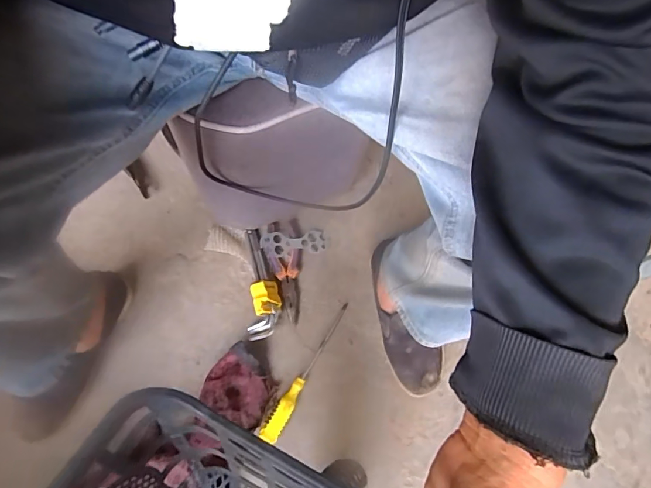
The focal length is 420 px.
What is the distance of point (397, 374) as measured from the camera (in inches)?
27.06

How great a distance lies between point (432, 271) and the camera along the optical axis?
476 mm

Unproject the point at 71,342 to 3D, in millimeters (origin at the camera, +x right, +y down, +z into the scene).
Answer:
(-328, 127, 545)

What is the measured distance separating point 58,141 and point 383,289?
48.4 cm

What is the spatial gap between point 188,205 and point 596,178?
69.6 cm

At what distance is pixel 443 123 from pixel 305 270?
44.5cm

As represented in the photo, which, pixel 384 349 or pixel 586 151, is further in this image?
pixel 384 349

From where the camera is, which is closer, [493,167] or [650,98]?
[650,98]

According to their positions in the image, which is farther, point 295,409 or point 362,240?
point 362,240

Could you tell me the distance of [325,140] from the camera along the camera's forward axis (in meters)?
0.57

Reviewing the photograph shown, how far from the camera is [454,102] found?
34.6cm

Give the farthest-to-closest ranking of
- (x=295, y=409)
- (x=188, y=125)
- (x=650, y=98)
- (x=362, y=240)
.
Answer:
(x=362, y=240)
(x=295, y=409)
(x=188, y=125)
(x=650, y=98)

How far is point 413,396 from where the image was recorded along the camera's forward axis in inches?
27.27

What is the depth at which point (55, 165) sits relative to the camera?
318 mm

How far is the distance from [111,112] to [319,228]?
471 millimetres

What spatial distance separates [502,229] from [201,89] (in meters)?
0.33

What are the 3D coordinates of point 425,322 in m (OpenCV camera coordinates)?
(0.142, 0.112, 0.599)

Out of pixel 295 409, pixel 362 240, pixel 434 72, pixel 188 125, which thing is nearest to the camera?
pixel 434 72

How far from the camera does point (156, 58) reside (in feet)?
1.11

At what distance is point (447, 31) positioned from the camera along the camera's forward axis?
347 millimetres

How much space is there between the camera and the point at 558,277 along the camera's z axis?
22.5 centimetres

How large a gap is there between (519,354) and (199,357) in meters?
0.56

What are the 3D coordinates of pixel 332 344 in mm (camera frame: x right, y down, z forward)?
(11, 170, 712)
